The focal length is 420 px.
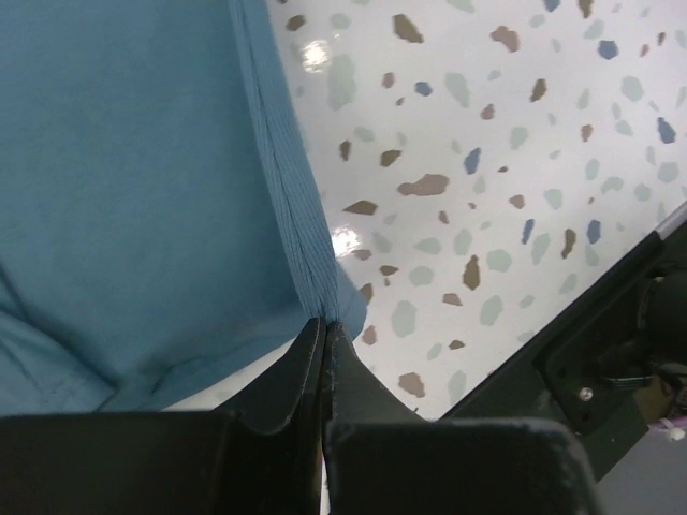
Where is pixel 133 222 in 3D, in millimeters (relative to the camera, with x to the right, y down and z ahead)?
(-97, -17, 186)

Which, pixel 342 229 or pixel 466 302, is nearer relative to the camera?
pixel 342 229

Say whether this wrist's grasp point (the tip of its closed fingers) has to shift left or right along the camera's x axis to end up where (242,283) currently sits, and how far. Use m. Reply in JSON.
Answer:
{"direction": "left", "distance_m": 0.045}

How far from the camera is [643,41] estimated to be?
269mm

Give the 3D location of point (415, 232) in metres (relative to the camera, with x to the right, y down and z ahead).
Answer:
(0.037, -0.016, 0.235)

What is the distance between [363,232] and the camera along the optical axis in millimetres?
225

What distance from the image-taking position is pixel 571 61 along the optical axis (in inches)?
9.99

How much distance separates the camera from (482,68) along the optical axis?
23.6cm

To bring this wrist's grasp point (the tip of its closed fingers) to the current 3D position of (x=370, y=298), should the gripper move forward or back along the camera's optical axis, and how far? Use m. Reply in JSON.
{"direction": "forward", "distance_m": 0.083}

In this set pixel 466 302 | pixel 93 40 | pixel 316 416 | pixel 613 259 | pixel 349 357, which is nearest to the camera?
pixel 316 416

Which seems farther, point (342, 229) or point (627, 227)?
point (627, 227)

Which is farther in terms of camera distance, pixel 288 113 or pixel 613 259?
pixel 613 259

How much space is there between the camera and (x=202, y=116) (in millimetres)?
190

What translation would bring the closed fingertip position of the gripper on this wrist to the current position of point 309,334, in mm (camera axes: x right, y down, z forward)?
(-4, -2, -22)

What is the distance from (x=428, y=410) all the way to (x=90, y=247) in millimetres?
200

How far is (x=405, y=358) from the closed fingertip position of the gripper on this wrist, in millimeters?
107

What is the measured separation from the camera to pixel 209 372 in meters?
0.202

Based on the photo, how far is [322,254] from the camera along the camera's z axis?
0.482 ft

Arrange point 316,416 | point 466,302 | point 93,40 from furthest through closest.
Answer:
point 466,302 → point 93,40 → point 316,416

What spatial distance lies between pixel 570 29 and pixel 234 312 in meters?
0.256

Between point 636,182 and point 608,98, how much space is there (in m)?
0.061

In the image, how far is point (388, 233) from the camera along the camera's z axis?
230mm

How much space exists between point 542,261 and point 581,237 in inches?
1.33

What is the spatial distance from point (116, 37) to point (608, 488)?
0.408 meters

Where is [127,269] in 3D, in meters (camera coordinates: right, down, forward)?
(-0.101, 0.004, 0.188)

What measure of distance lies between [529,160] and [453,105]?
2.39 inches

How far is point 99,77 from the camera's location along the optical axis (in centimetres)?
17.6
